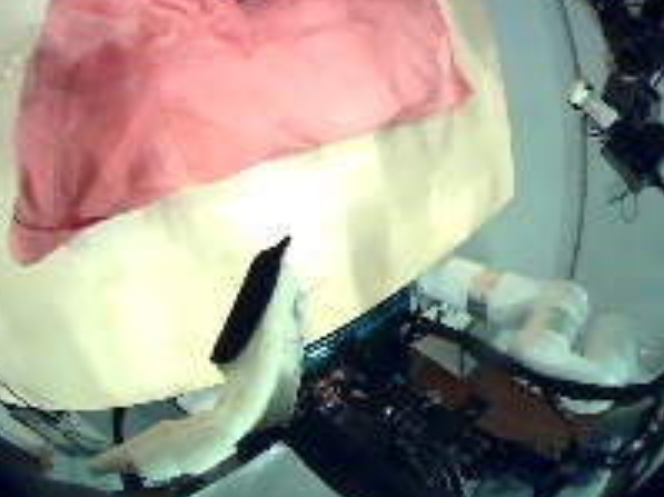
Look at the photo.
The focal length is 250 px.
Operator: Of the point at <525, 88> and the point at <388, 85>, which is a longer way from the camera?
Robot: the point at <525, 88>
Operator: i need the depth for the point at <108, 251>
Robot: 21.0 cm
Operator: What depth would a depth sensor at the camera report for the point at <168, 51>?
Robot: 14.5 cm
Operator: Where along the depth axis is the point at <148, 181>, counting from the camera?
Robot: 17.8 cm
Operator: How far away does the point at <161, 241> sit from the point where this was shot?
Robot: 23.4 cm
